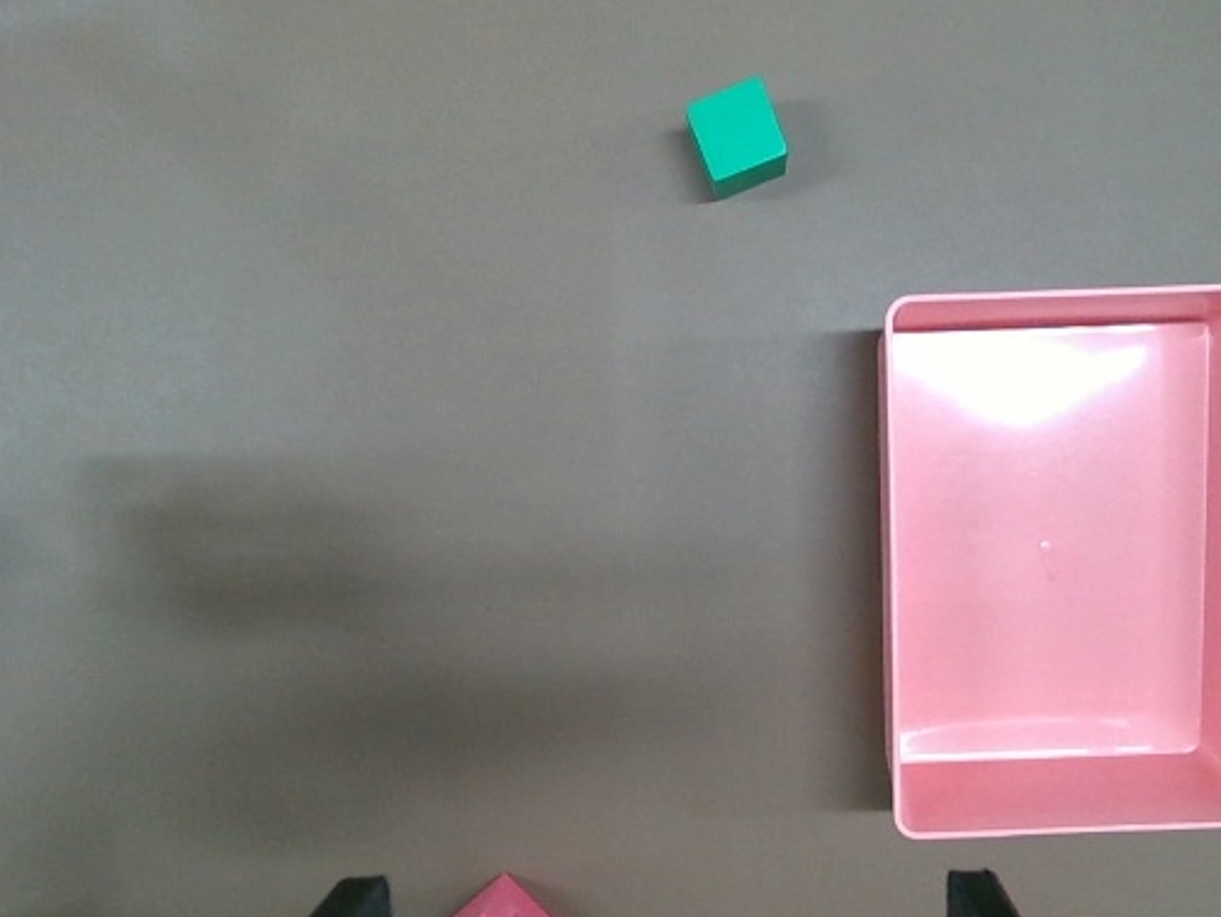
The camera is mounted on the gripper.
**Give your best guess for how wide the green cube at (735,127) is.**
4.8 centimeters

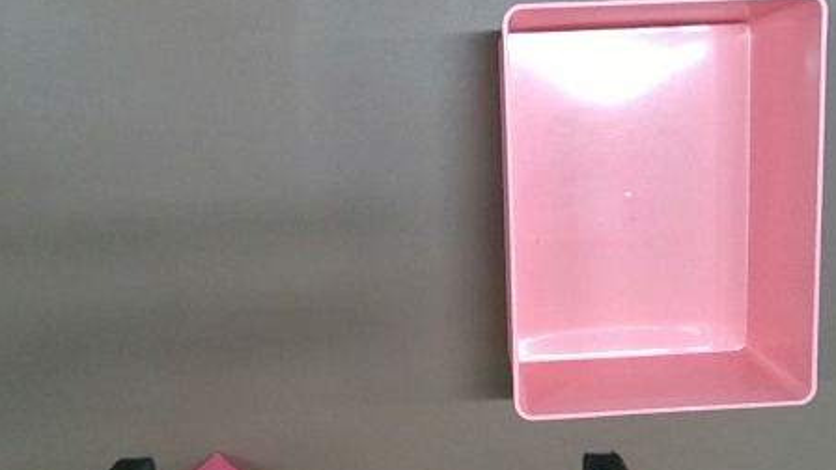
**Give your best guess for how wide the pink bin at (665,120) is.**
25.1 centimeters

